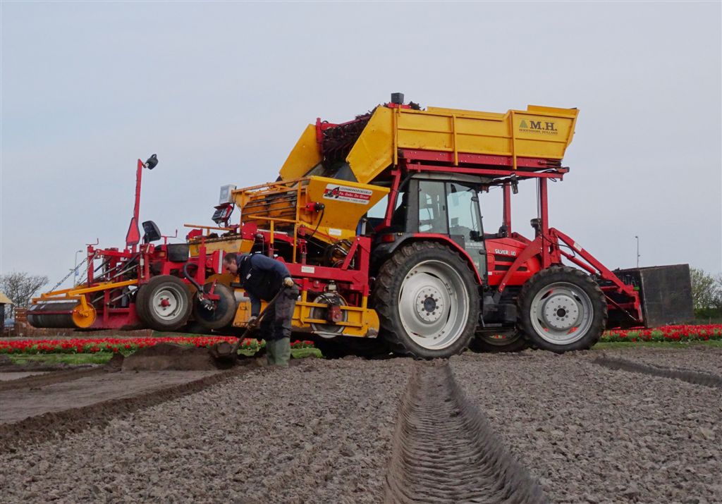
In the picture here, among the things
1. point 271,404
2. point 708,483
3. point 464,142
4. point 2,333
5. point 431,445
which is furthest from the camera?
point 2,333

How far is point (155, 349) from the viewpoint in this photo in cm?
1130

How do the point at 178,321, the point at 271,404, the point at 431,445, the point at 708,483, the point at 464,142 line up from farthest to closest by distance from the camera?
the point at 464,142 > the point at 178,321 > the point at 271,404 > the point at 431,445 > the point at 708,483

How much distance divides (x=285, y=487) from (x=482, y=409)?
95.3 inches

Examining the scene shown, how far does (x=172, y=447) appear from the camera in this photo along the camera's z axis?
4898mm

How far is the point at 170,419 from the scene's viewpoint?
19.5 feet

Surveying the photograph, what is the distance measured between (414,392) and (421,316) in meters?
3.30

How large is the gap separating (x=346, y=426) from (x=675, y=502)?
2.52m

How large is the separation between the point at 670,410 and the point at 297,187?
6453 mm

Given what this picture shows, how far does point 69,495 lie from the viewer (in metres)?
3.87

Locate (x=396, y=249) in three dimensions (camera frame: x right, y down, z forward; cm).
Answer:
(49, -3, 1116)

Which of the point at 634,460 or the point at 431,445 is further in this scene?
the point at 431,445

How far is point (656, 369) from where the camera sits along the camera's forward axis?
9117 millimetres

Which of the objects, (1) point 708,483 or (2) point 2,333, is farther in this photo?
(2) point 2,333

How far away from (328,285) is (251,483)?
6894mm

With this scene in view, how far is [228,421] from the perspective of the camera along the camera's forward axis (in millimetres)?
5781

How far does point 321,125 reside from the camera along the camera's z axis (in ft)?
41.3

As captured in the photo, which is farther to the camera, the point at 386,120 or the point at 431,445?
the point at 386,120

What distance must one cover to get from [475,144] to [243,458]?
842 centimetres

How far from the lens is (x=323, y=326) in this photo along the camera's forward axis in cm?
1072

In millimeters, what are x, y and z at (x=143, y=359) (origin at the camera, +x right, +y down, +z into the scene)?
(-3022, 1489, 11234)

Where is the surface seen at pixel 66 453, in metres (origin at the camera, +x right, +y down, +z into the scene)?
(-1.77, 1.21, 4.87)

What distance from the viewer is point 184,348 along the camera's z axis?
1131 cm
